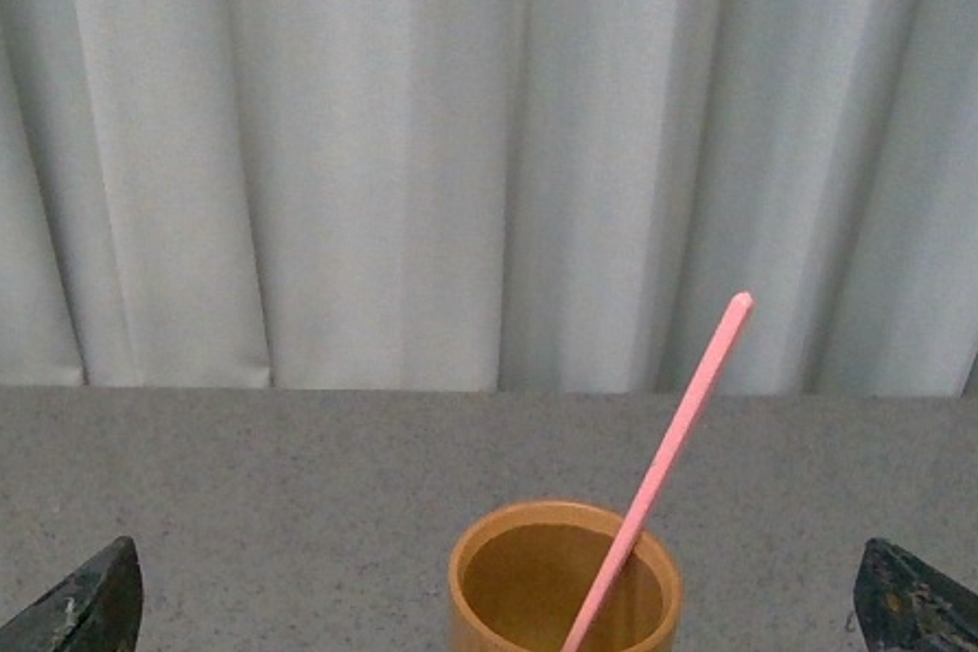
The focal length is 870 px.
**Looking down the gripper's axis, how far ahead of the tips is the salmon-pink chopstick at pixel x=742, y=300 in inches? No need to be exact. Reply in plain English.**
Roughly 8 inches ahead of the tips.

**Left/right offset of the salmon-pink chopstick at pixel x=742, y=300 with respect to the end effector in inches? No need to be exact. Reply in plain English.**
4 inches to the right, more or less.

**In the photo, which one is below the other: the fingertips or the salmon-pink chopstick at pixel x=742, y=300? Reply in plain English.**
In the photo, the fingertips are below the salmon-pink chopstick at pixel x=742, y=300.

